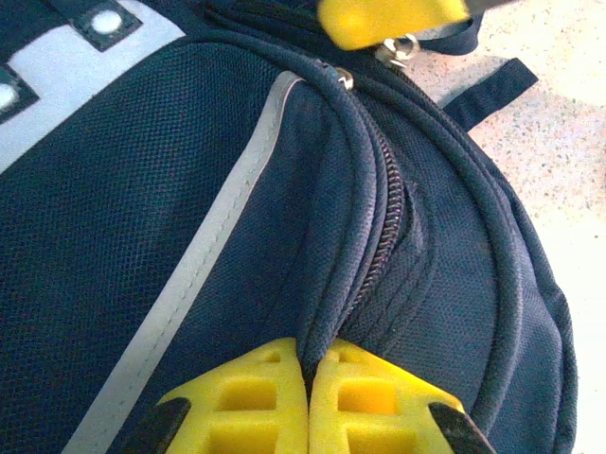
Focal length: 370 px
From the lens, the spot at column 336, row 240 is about 9.2 centimeters away.
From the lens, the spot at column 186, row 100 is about 13.4 centimeters away.
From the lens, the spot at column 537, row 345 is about 13.3 centimeters away.
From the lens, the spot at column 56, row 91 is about 16.3 centimeters away.
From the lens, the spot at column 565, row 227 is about 23.8 centimeters away.
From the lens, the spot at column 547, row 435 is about 12.8 centimeters away.
